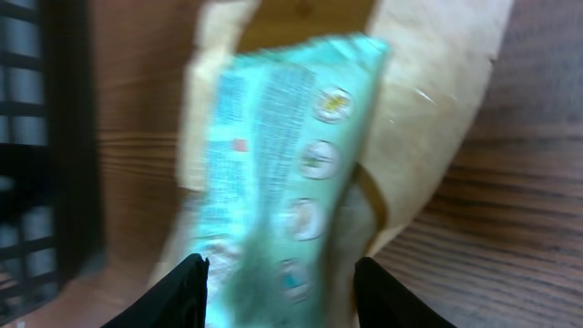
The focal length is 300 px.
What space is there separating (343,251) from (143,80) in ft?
0.672

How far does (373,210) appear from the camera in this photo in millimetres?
110

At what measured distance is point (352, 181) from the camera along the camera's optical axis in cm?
10.6

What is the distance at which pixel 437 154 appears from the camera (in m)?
0.113

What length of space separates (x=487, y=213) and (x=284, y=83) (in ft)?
0.294

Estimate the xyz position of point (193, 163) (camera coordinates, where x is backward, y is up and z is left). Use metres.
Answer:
(-0.154, 0.000, 0.050)

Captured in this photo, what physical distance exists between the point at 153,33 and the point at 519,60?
0.223 metres

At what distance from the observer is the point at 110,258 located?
28.5 centimetres

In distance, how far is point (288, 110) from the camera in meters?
0.105

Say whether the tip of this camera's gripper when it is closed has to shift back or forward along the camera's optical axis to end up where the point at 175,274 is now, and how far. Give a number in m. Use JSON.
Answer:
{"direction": "back", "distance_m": 0.018}

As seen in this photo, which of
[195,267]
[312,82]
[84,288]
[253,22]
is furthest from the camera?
[84,288]

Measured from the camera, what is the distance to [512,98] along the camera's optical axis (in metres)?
0.103

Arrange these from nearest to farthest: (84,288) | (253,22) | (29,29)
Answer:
(253,22) → (29,29) → (84,288)

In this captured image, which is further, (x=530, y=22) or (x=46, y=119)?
(x=46, y=119)

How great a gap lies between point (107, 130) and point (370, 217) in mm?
256

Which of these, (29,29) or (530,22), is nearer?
(530,22)

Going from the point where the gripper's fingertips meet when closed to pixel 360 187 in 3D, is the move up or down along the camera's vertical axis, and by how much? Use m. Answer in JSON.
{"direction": "up", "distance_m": 0.026}

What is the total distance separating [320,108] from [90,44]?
28.0 centimetres

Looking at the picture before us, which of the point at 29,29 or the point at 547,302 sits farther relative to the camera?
the point at 29,29

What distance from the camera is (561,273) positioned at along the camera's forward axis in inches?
3.88

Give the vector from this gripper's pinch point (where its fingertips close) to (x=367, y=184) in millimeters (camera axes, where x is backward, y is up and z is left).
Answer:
(-14, 27, -29)

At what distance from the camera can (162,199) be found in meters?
0.226

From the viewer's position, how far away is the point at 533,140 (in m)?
0.100

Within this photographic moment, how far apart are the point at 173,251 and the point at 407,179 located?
18.3cm

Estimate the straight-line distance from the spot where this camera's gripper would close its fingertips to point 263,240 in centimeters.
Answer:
1.3

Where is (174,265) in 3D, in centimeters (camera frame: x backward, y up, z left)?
(-22.3, -7.8, 8.7)

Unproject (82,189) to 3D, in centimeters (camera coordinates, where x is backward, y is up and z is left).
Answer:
(-27.8, -2.6, 19.6)
